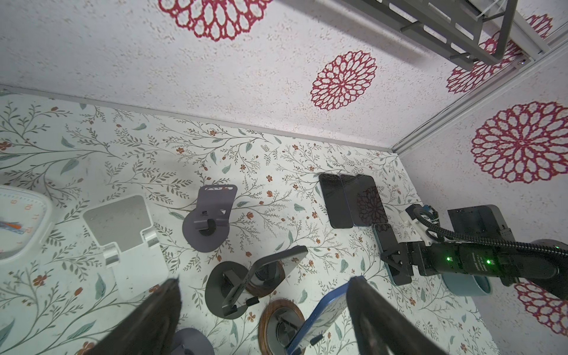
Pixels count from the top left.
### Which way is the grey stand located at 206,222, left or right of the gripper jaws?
left

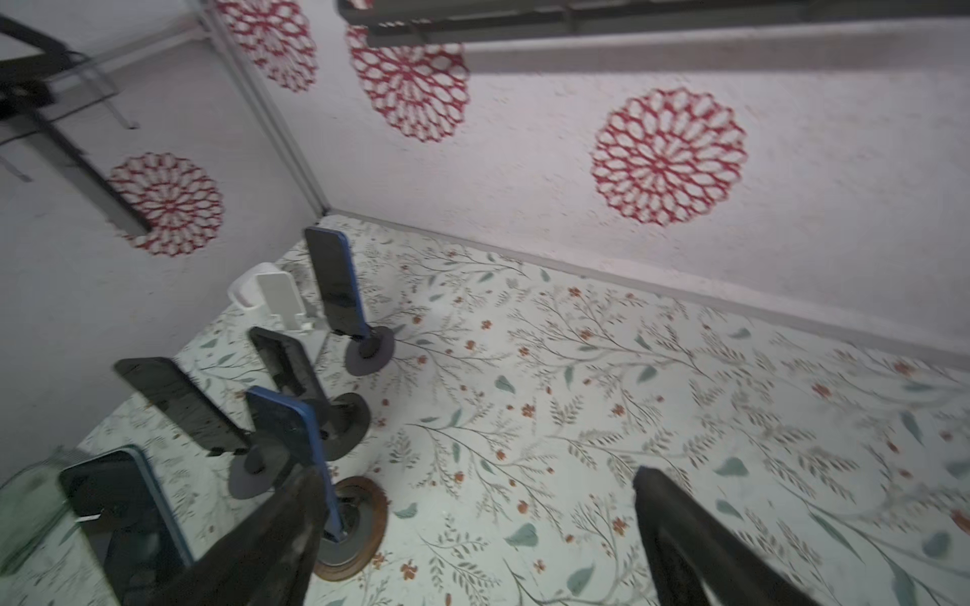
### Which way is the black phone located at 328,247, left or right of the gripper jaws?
left

